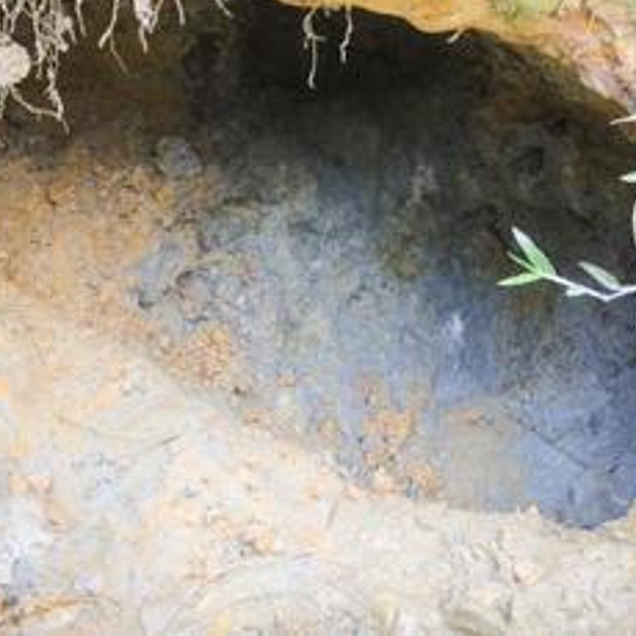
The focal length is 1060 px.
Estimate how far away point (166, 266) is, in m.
0.817
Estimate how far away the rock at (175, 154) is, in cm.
82.8
